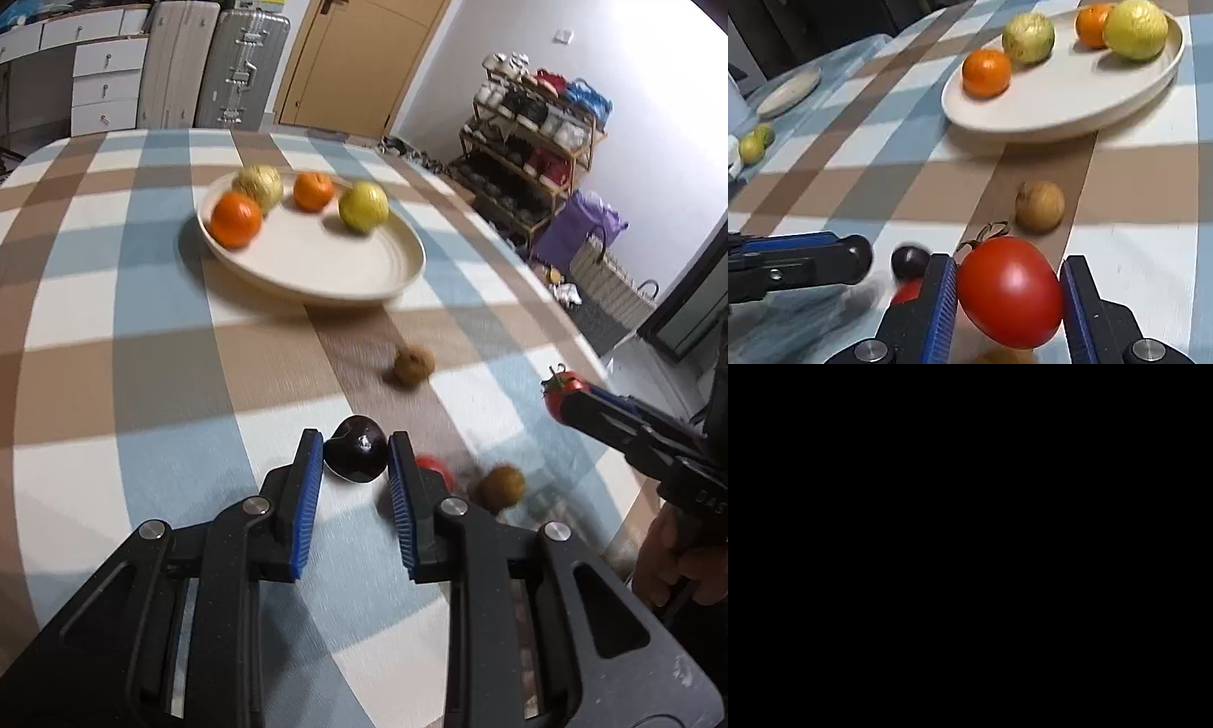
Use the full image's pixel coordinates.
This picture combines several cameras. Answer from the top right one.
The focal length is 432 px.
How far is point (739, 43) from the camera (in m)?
3.122
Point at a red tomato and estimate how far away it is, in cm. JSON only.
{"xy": [1009, 292], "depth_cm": 12.1}
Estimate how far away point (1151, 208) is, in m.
0.252
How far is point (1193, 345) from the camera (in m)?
0.176
